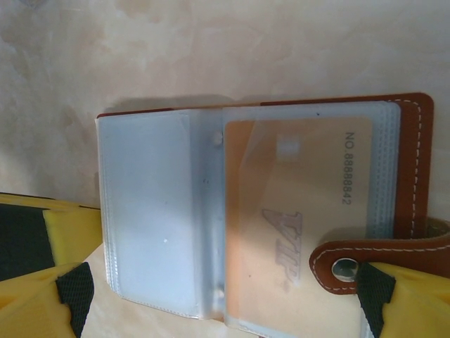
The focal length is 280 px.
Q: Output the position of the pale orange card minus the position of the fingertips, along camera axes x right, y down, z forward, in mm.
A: (26, -35, 8)
